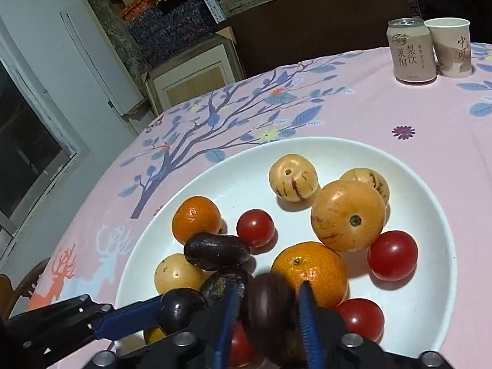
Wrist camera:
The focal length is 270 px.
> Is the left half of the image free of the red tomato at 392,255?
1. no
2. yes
2
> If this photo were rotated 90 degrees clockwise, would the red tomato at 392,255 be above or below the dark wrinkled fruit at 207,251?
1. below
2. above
1
